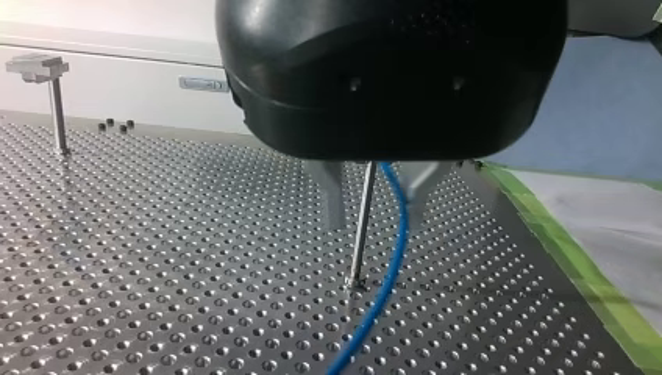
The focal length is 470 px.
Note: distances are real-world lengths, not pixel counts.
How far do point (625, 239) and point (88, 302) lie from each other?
551mm

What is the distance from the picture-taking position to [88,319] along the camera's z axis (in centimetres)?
30.9

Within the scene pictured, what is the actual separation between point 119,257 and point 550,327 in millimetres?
341

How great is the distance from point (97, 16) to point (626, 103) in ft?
4.295

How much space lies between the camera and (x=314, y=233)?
1.496 ft

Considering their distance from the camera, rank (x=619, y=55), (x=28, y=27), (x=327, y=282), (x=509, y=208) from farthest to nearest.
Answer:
1. (x=28, y=27)
2. (x=619, y=55)
3. (x=509, y=208)
4. (x=327, y=282)

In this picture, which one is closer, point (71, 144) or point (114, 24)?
point (71, 144)

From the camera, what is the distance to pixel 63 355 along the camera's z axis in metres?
0.280

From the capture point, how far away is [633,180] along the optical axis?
79.0 centimetres

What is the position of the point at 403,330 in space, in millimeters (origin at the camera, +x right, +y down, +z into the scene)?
(48, 91, 337)

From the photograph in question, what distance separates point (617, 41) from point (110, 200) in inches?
46.07

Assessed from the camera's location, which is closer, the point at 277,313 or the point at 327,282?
the point at 277,313

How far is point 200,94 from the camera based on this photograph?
1.154 metres

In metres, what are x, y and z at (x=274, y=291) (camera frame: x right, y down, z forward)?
(-0.048, 0.068, 0.365)

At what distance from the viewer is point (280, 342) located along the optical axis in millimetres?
309

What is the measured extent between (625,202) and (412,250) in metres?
0.411

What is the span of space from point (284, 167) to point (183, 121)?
25.88 inches

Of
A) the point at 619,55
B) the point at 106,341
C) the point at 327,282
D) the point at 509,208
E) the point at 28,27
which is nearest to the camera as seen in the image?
the point at 106,341

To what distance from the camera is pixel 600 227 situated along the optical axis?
572mm

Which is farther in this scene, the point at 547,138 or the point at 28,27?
the point at 28,27

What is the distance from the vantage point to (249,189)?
0.538 m

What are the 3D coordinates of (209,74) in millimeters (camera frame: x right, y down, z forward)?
(-303, -307, 1139)

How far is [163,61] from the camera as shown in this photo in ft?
3.686
